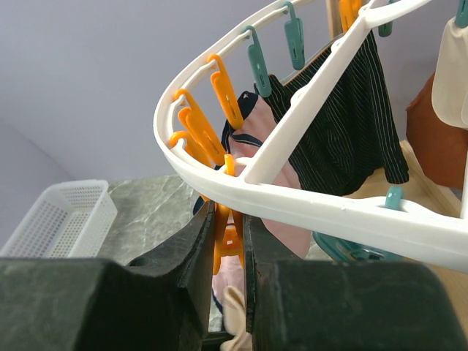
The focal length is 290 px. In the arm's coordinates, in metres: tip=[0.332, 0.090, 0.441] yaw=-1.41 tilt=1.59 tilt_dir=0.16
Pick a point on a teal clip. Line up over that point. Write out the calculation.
Teal clip: pixel (256, 55)
Spot straight below the gripper: (229, 209)
Gap right in the picture ≈ 0.014 m
Gap up in the picture ≈ 0.194 m
Picture right, in the arm's axes = (cos(yaw), sin(yaw)) = (cos(-1.41), sin(-1.41)) = (0.160, -0.987)
Picture up, in the arm's axes = (-sin(yaw), cos(yaw)) = (0.987, 0.160)
Move = gap right · picture right + gap up · picture up = 0.014 · (0.160, -0.987) + 0.194 · (0.987, 0.160) = (0.194, 0.017) m
New position = tip + move = (0.332, 0.090) + (0.194, 0.017) = (0.526, 0.107) m
Length of the move = √(0.194² + 0.017²) = 0.195 m
Lined up to begin with (within 0.02 m)? 0.195 ≥ 0.02, so no
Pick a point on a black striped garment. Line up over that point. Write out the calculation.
Black striped garment: pixel (349, 140)
Spot straight below the gripper: (229, 209)
Gap right in the picture ≈ 0.094 m
Gap up in the picture ≈ 0.211 m
Picture right, in the arm's axes = (cos(yaw), sin(yaw)) = (cos(-1.41), sin(-1.41)) = (0.160, -0.987)
Picture up, in the arm's axes = (-sin(yaw), cos(yaw)) = (0.987, 0.160)
Move = gap right · picture right + gap up · picture up = 0.094 · (0.160, -0.987) + 0.211 · (0.987, 0.160) = (0.223, -0.059) m
New position = tip + move = (0.332, 0.090) + (0.223, -0.059) = (0.555, 0.031) m
Length of the move = √(0.223² + (-0.059)²) = 0.231 m
Lined up to begin with (within 0.02 m)? 0.231 ≥ 0.02, so no
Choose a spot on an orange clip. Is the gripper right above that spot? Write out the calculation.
Orange clip: pixel (221, 84)
Spot straight below the gripper: (229, 209)
Gap right in the picture ≈ -0.018 m
Gap up in the picture ≈ 0.149 m
Picture right, in the arm's axes = (cos(yaw), sin(yaw)) = (cos(-1.41), sin(-1.41)) = (0.160, -0.987)
Picture up, in the arm's axes = (-sin(yaw), cos(yaw)) = (0.987, 0.160)
Move = gap right · picture right + gap up · picture up = -0.018 · (0.160, -0.987) + 0.149 · (0.987, 0.160) = (0.144, 0.042) m
New position = tip + move = (0.332, 0.090) + (0.144, 0.042) = (0.476, 0.132) m
Length of the move = √(0.144² + 0.042²) = 0.150 m
Lined up (within 0.02 m)? 0.150 ≥ 0.02, so no
